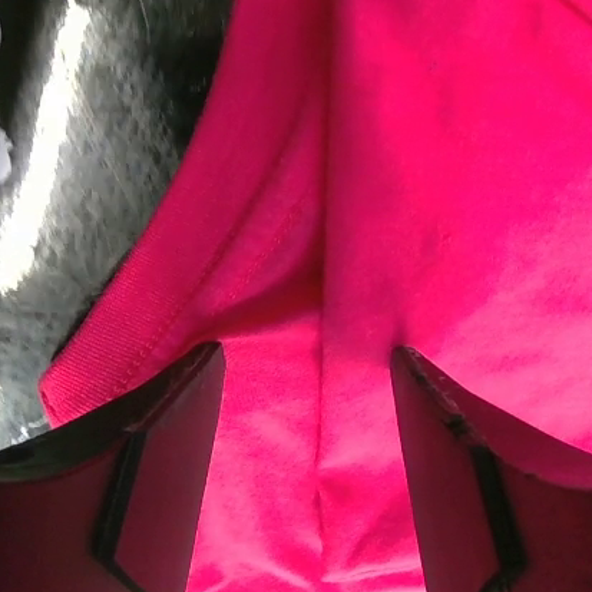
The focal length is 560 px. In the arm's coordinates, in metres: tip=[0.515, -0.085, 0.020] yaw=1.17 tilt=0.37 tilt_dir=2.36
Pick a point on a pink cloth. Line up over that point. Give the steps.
Pink cloth: pixel (479, 152)
Going straight down, the gripper lands at: (304, 355)
Error right in the picture ≈ 0.039 m
Error up in the picture ≈ 0.054 m
Picture right, in the arm's axes = (cos(yaw), sin(yaw)) = (cos(1.17), sin(1.17)) = (0.390, 0.921)
Picture up, in the arm's axes = (-sin(yaw), cos(yaw)) = (-0.921, 0.390)
Move = error right * picture right + error up * picture up = 0.039 * (0.390, 0.921) + 0.054 * (-0.921, 0.390) = (-0.035, 0.057) m
Goal = tip + move = (0.515, -0.085) + (-0.035, 0.057) = (0.480, -0.028) m
Length of the move = sqrt((-0.035)^2 + 0.057^2) = 0.067 m
Already lined up (within 0.02 m)? 0.067 >= 0.02, so no
